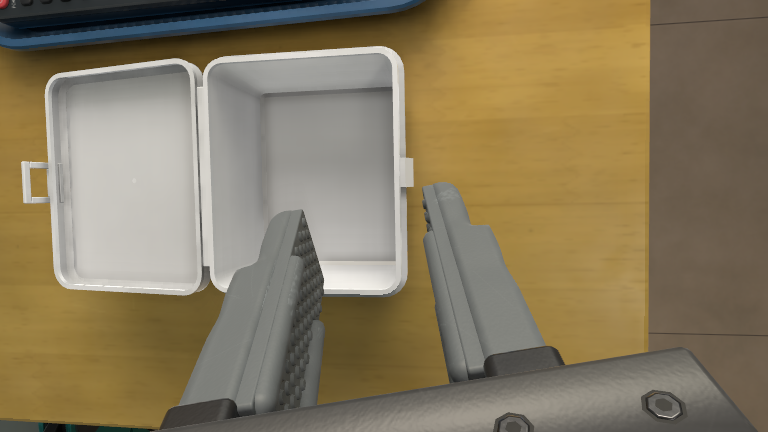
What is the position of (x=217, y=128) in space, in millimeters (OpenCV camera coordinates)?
(-75, -39, 214)

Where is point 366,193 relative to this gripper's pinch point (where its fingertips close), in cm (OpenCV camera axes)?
(-0.5, -1.8, 9.7)

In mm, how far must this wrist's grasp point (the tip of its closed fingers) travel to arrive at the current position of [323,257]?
107

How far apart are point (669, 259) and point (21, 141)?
1018mm

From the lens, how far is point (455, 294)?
0.320 feet

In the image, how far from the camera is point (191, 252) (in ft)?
0.735

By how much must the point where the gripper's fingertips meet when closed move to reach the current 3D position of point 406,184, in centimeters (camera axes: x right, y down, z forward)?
(1.4, -1.9, 4.5)

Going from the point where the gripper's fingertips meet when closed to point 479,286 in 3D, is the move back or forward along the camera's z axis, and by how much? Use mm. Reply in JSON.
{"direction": "back", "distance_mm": 57}

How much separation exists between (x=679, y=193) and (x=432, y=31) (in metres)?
0.875

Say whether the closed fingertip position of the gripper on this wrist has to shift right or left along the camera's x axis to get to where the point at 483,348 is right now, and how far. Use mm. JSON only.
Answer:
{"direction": "right", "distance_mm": 21}

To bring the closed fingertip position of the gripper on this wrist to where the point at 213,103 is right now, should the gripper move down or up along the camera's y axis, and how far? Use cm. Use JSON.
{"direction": "up", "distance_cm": 5.6}

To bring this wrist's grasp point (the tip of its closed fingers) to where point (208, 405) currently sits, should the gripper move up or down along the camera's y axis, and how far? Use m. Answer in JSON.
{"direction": "down", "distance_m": 0.026}

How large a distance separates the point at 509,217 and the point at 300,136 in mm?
117

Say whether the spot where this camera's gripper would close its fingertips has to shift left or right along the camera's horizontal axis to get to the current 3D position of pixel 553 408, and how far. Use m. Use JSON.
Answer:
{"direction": "right", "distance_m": 0.025}

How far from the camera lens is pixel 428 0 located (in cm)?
24.4

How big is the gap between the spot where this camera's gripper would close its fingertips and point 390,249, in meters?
0.098

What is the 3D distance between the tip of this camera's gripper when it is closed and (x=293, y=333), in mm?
49

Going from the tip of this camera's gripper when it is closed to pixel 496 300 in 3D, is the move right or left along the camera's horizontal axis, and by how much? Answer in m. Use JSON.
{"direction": "right", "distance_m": 0.026}

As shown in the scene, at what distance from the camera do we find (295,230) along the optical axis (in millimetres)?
135

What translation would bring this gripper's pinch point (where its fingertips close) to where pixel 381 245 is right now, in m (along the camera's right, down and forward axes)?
(0.003, 0.009, 0.097)
